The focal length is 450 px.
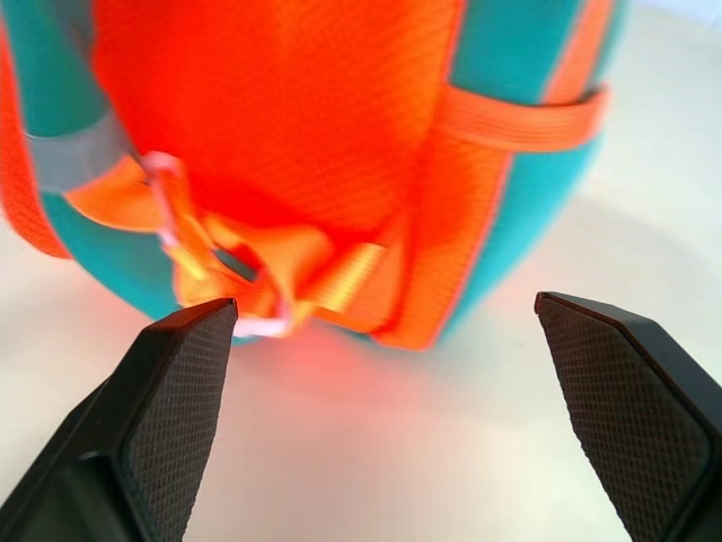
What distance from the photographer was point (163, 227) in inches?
4.98

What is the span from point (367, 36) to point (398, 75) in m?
0.01

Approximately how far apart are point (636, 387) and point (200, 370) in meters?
0.07

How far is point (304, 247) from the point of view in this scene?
0.12m

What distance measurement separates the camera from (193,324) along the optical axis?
7.8cm

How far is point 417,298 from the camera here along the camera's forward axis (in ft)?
0.46

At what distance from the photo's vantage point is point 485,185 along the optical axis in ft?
0.37

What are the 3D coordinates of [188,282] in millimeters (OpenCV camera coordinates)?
(-48, 4, 129)

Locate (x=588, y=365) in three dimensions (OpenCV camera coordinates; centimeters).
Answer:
(4.4, 1.8, 8.2)

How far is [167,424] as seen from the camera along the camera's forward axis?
0.219 ft

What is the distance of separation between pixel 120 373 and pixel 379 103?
0.267ft

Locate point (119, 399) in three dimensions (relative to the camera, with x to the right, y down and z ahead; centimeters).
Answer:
(-3.3, 1.8, 6.2)

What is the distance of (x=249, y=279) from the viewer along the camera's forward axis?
124 millimetres

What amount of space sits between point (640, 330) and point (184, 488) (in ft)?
0.26

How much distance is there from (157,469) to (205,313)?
1.19 inches

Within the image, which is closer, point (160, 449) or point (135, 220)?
point (160, 449)

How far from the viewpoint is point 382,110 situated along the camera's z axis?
109 mm

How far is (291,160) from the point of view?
0.12 meters

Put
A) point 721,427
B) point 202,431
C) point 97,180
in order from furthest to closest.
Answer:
point 97,180
point 202,431
point 721,427

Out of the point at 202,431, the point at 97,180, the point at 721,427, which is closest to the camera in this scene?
the point at 721,427

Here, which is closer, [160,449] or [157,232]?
[160,449]

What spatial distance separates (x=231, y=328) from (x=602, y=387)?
0.07 metres

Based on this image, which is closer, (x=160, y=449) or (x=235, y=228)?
(x=160, y=449)
